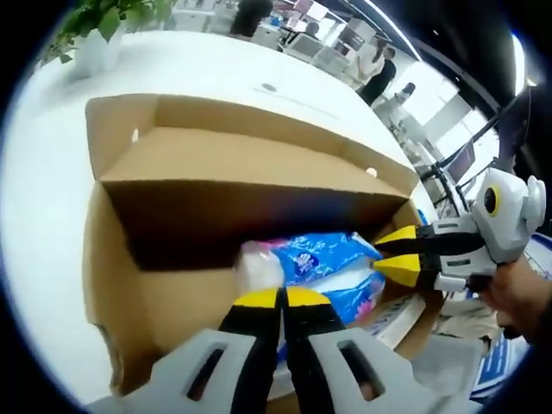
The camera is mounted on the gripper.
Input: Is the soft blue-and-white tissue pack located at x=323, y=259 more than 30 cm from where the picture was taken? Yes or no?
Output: no
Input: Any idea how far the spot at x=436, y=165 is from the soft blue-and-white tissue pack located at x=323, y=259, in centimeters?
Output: around 95.9 cm
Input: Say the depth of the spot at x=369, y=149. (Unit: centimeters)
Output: around 26.0 cm
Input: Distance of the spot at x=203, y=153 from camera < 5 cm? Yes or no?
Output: no
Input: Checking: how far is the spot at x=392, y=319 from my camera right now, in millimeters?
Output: around 124 mm
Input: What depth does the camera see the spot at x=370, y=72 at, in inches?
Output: around 79.1 in
